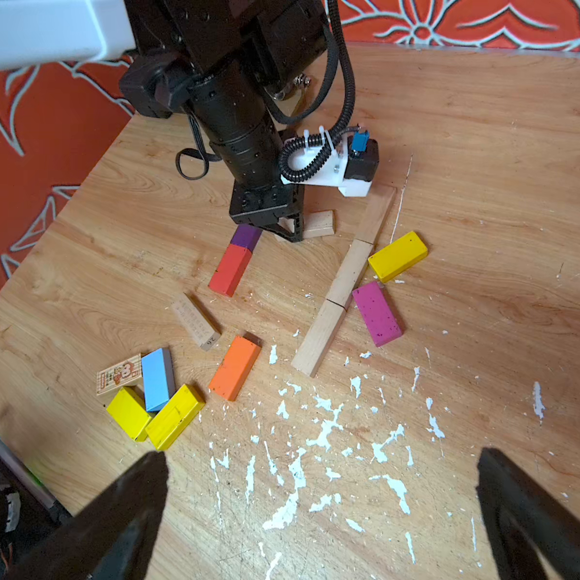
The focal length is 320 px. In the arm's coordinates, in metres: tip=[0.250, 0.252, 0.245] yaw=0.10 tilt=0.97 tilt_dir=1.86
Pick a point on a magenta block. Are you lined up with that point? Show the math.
Magenta block: pixel (377, 314)
Going straight down, the gripper lands at: (392, 465)
Gap right in the image ≈ -0.003 m
Gap up in the image ≈ 0.130 m
Image right, in the arm's axes = (cos(yaw), sin(yaw)) = (cos(0.10), sin(0.10)) = (0.995, 0.100)
Image up, in the arm's axes = (-sin(yaw), cos(yaw)) = (-0.100, 0.995)
Move = gap right · image right + gap up · image up = -0.003 · (0.995, 0.100) + 0.130 · (-0.100, 0.995) = (-0.016, 0.129) m
Target = tip + move = (0.250, 0.252) + (-0.016, 0.129) = (0.234, 0.381) m
Distance to move = √((-0.016)² + 0.129²) = 0.130 m
Lined up (within 0.02 m)? 0.130 ≥ 0.02, so no
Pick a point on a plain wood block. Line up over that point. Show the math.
Plain wood block: pixel (318, 223)
Going straight down, the gripper lands at: (392, 465)
Gap right in the image ≈ -0.068 m
Gap up in the image ≈ 0.252 m
Image right, in the arm's axes = (cos(yaw), sin(yaw)) = (cos(0.10), sin(0.10)) = (0.995, 0.100)
Image up, in the arm's axes = (-sin(yaw), cos(yaw)) = (-0.100, 0.995)
Move = gap right · image right + gap up · image up = -0.068 · (0.995, 0.100) + 0.252 · (-0.100, 0.995) = (-0.093, 0.244) m
Target = tip + move = (0.250, 0.252) + (-0.093, 0.244) = (0.157, 0.496) m
Distance to move = √((-0.093)² + 0.244²) = 0.261 m
Lined up before moving (within 0.02 m)? 0.261 ≥ 0.02, so no
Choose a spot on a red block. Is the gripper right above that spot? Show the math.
Red block: pixel (229, 268)
Going straight down, the gripper lands at: (392, 465)
Gap right in the image ≈ -0.182 m
Gap up in the image ≈ 0.202 m
Image right, in the arm's axes = (cos(yaw), sin(yaw)) = (cos(0.10), sin(0.10)) = (0.995, 0.100)
Image up, in the arm's axes = (-sin(yaw), cos(yaw)) = (-0.100, 0.995)
Move = gap right · image right + gap up · image up = -0.182 · (0.995, 0.100) + 0.202 · (-0.100, 0.995) = (-0.201, 0.183) m
Target = tip + move = (0.250, 0.252) + (-0.201, 0.183) = (0.049, 0.435) m
Distance to move = √((-0.201)² + 0.183²) = 0.272 m
Lined up (within 0.02 m)? 0.272 ≥ 0.02, so no
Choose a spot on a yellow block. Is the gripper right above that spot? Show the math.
Yellow block: pixel (397, 255)
Going straight down, the gripper lands at: (392, 465)
Gap right in the image ≈ 0.023 m
Gap up in the image ≈ 0.192 m
Image right, in the arm's axes = (cos(yaw), sin(yaw)) = (cos(0.10), sin(0.10)) = (0.995, 0.100)
Image up, in the arm's axes = (-sin(yaw), cos(yaw)) = (-0.100, 0.995)
Move = gap right · image right + gap up · image up = 0.023 · (0.995, 0.100) + 0.192 · (-0.100, 0.995) = (0.004, 0.193) m
Target = tip + move = (0.250, 0.252) + (0.004, 0.193) = (0.254, 0.445) m
Distance to move = √(0.004² + 0.193²) = 0.193 m
Lined up (within 0.02 m)? 0.193 ≥ 0.02, so no
